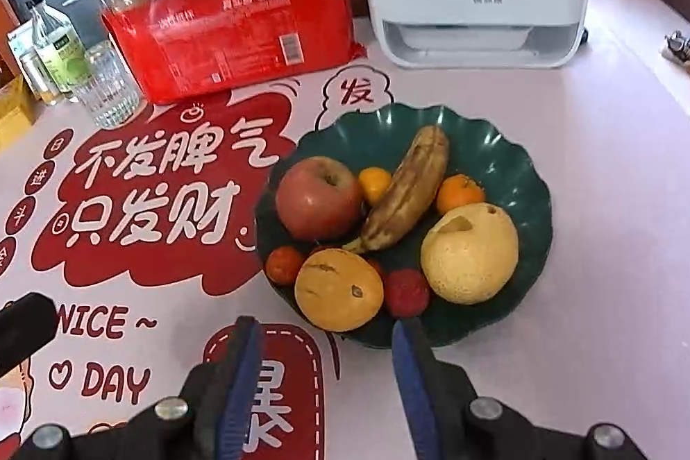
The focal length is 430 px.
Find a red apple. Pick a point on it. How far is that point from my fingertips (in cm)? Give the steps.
Where the fingertips would meet: at (329, 334), depth ≈ 12.9 cm
Red apple: at (318, 197), depth ≈ 31.2 cm
Ahead = object depth - fingertip depth = 31.2 - 12.9 = 18.3 cm
Right of the fingertips ≈ -0.7 cm
Down from the fingertips ≈ -5.1 cm
Straight-line distance = √(ahead² + right² + down²) = √(18.3² + (-0.7)² + (-5.1)²) = 19.0 cm
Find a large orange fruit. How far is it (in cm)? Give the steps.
Pixel: (340, 288)
Edges: (299, 269), (377, 313)
Span in pixels = √((377 - 299)² + (313 - 269)²) = 90 px
Real span ≈ 5.5 cm
Depth = focal length × real span / span in pixels = 430 × 5.5 / 90 = 26.3 cm
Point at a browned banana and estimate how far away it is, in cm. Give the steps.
Pixel: (412, 187)
Edges: (388, 185), (428, 210)
Span in pixels = √((428 - 388)² + (210 - 185)²) = 47 px
Real span ≈ 3.5 cm
Depth = focal length × real span / span in pixels = 430 × 3.5 / 47 = 32.0 cm
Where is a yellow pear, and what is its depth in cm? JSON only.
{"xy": [466, 253], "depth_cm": 25.8}
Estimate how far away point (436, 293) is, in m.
0.277
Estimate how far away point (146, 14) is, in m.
0.413
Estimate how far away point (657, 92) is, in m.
0.396
